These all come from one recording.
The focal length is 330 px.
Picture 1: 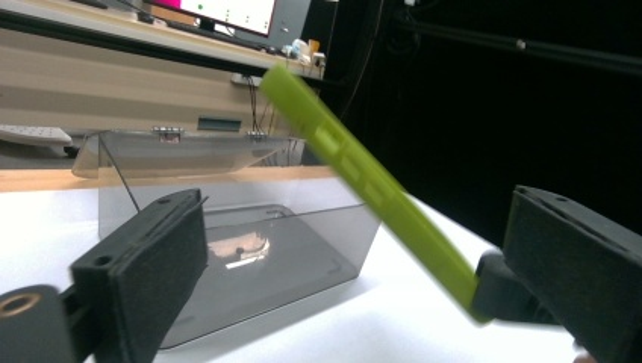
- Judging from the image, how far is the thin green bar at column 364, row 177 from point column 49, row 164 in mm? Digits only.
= 1936
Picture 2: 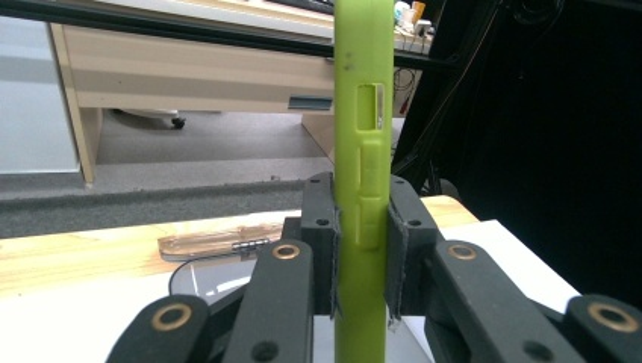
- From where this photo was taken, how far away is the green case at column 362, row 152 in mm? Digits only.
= 88
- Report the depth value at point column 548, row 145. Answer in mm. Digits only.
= 1186
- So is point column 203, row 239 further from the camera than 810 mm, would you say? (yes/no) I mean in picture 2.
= no
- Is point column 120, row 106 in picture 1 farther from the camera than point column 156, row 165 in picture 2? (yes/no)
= no
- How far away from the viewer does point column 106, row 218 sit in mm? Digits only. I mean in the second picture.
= 1183
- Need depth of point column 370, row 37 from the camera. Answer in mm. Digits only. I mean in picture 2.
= 83
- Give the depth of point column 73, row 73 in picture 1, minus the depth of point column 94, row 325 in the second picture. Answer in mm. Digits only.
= 859
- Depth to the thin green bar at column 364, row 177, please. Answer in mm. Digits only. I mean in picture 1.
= 127
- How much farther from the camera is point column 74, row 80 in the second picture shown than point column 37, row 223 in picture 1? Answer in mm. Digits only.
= 792
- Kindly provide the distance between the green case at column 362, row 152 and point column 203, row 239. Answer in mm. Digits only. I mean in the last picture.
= 354
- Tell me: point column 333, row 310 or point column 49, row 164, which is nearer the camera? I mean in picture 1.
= point column 333, row 310
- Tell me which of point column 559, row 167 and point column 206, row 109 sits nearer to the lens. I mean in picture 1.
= point column 559, row 167
